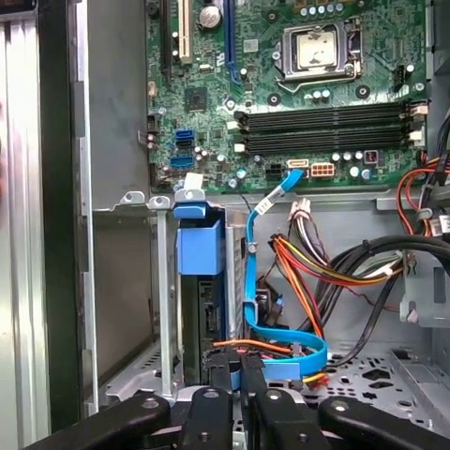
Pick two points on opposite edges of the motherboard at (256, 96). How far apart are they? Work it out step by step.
Actual size ≈ 24.9 cm
Edge pixels: (148, 96), (426, 96)
Apparent size = 426 - 148 = 278 px
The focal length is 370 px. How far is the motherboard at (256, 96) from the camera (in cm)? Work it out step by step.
Distance = focal length × actual size / apparent size = 370 × 24.9 / 278 = 33.1 cm
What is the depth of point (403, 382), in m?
0.277
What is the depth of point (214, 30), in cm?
35.1
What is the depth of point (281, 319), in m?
0.357
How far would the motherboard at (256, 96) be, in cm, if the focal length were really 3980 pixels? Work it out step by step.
Distance = focal length × actual size / apparent size = 3980 × 24.9 / 278 = 356.5 cm
